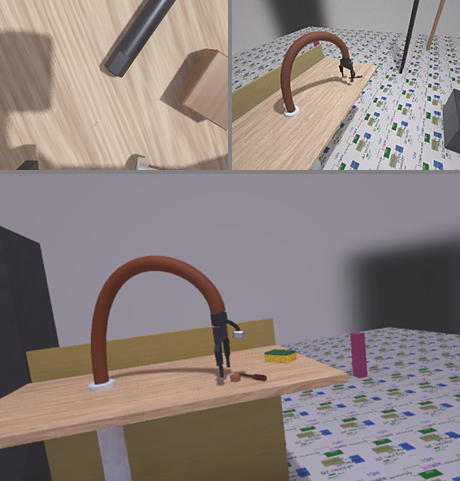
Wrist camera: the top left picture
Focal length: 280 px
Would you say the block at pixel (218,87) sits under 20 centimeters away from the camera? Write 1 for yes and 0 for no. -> 1
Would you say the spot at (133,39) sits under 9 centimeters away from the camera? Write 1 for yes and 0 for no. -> 0
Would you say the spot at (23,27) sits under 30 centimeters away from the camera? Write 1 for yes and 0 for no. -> 1
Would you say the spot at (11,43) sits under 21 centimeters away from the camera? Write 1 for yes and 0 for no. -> 1
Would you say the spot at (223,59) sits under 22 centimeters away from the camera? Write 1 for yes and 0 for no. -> 1
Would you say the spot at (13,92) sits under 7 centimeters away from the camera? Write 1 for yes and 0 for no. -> 0
